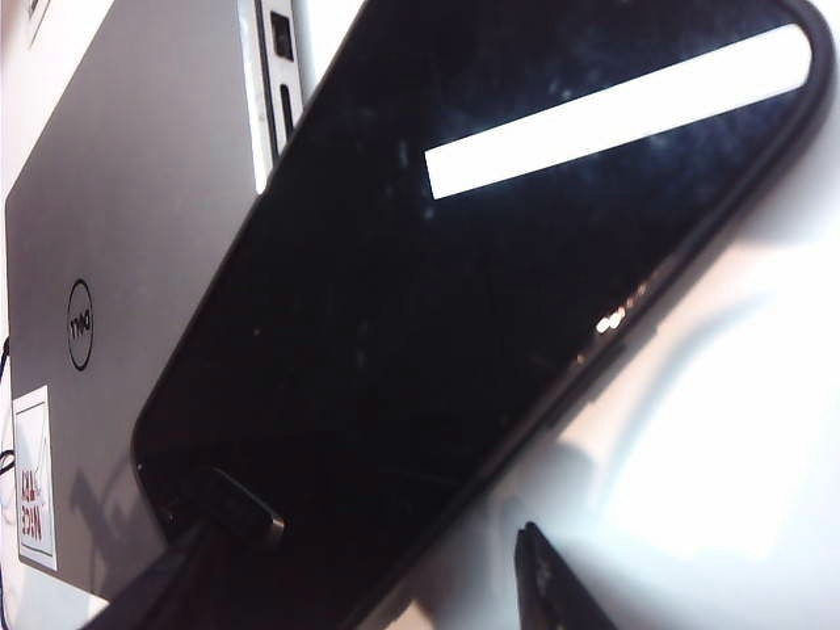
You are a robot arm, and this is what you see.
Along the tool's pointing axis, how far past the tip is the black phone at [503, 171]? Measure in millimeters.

30 millimeters

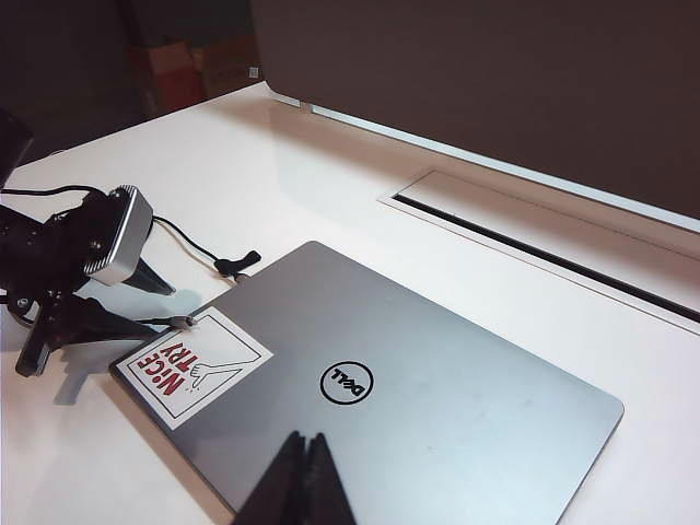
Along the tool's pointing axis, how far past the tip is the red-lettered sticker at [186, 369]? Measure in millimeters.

225 millimeters

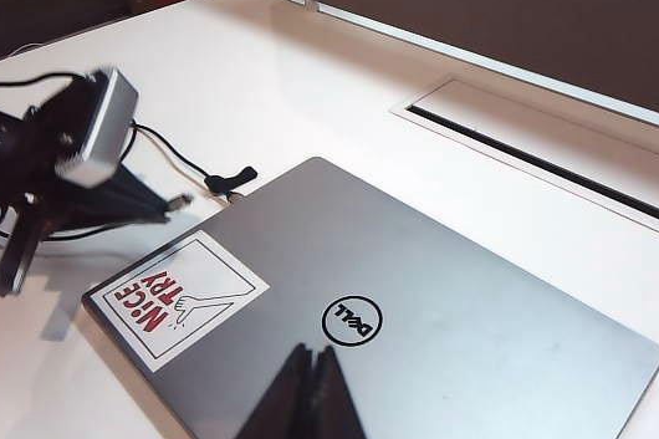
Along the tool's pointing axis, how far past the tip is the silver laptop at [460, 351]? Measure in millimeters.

174 millimeters

